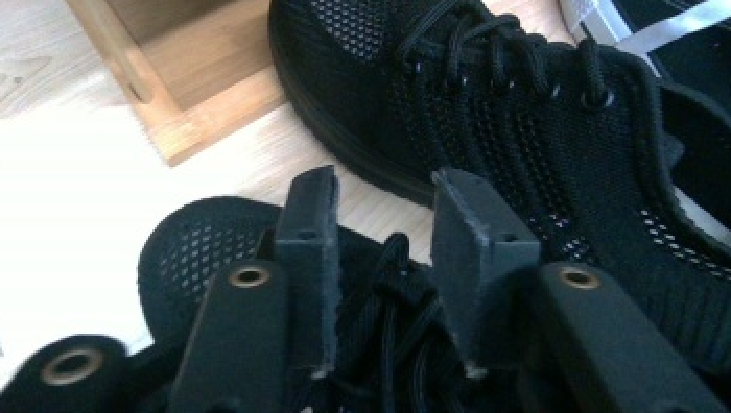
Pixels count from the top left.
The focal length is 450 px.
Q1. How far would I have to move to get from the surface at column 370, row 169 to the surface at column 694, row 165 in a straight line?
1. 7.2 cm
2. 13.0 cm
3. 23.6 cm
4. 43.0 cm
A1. 2.

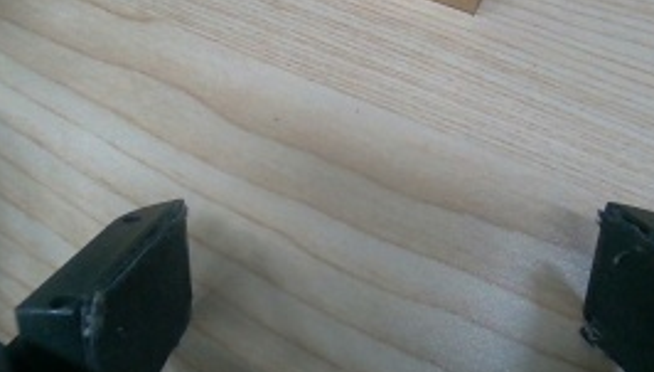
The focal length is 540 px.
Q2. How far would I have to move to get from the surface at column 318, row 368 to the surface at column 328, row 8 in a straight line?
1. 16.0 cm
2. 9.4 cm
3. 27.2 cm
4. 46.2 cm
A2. 2.

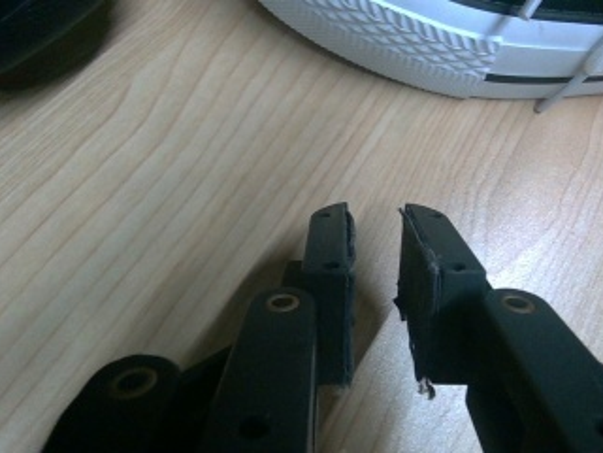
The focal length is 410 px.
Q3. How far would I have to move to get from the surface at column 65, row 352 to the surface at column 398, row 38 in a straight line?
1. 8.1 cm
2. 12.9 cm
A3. 2.

